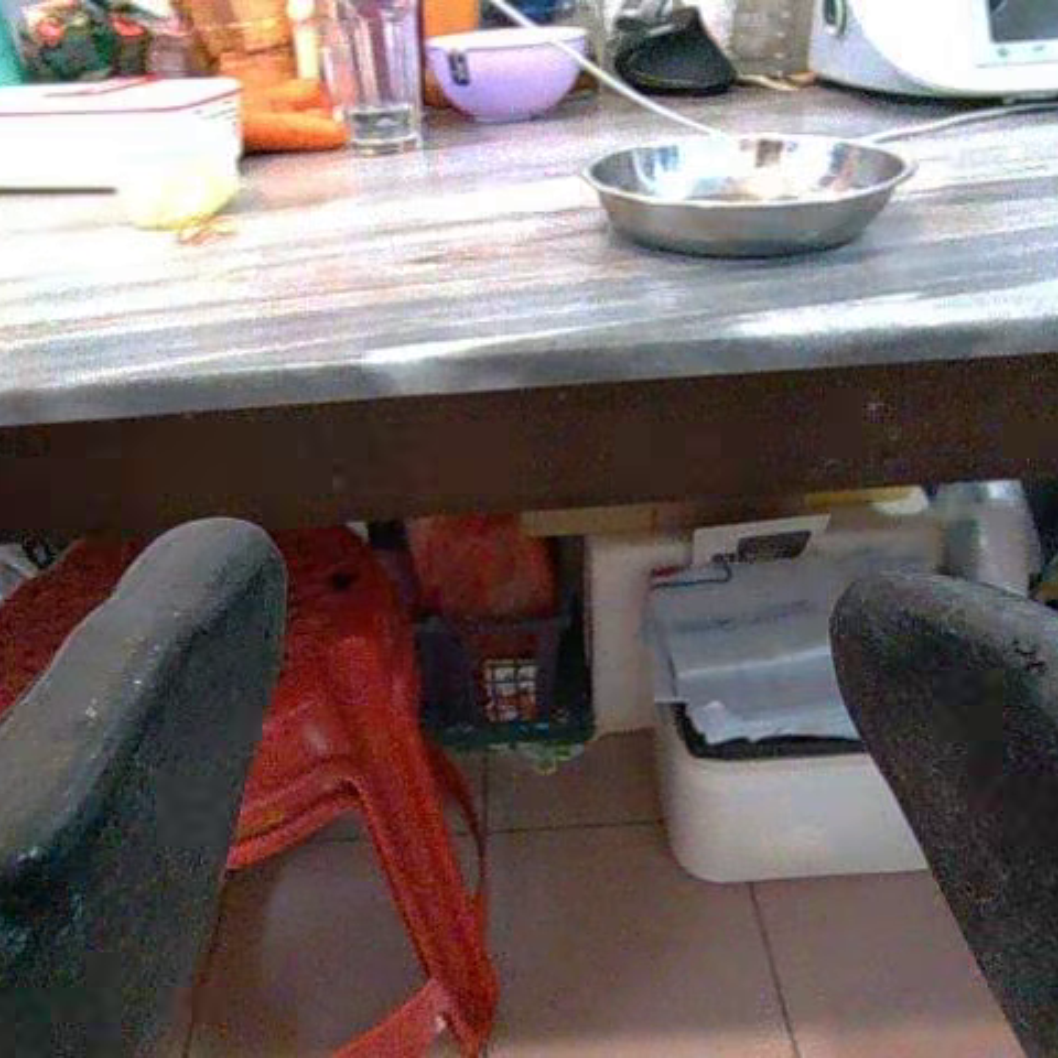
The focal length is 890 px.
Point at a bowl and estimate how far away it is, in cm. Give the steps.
Pixel: (501, 76)
Edges: (436, 78), (575, 72)
Size in the image = sqrt((575 - 436)^2 + (78 - 72)^2) = 139 px
Real size ≈ 11.8 cm
Depth = focal length * real size / size in the image = 890 * 11.8 / 139 = 75.6 cm
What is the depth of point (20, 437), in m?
0.351
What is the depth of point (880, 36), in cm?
65.8
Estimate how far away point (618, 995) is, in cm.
86.7
